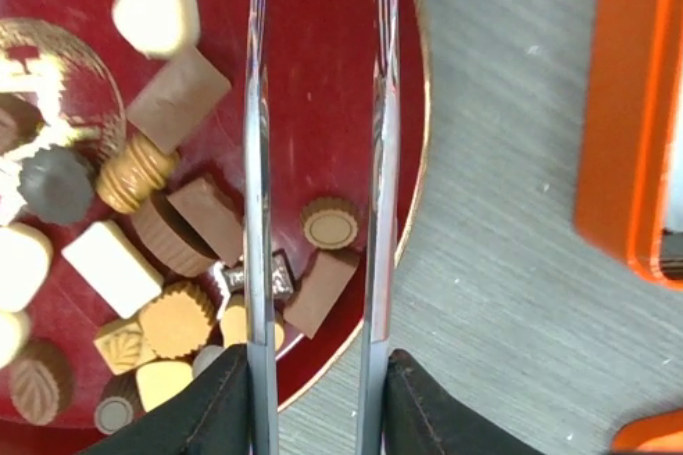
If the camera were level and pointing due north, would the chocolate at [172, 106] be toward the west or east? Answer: West
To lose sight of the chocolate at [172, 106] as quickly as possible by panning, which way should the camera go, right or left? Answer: Right
